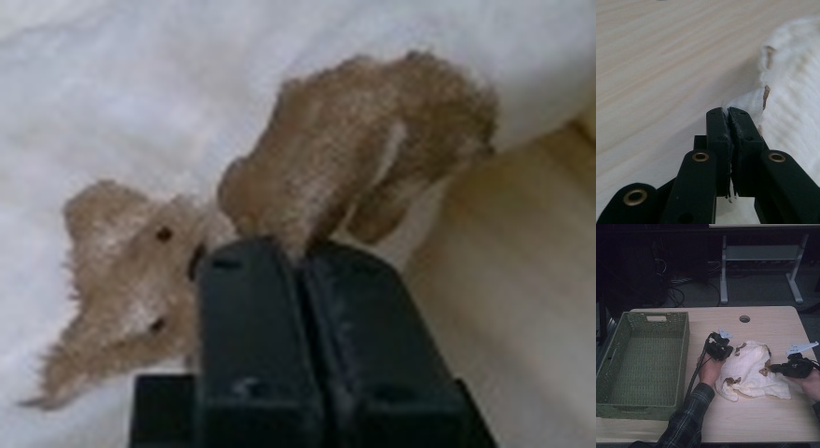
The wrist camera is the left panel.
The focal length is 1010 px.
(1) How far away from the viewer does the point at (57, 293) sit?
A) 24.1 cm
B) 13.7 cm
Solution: B
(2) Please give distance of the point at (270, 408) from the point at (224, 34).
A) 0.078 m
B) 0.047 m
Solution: A
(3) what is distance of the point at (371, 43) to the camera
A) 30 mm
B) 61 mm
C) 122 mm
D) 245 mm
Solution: C
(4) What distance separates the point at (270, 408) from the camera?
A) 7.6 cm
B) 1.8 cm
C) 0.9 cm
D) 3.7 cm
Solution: A
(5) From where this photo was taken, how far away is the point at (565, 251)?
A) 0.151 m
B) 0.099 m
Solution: A
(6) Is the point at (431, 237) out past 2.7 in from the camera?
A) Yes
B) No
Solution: A
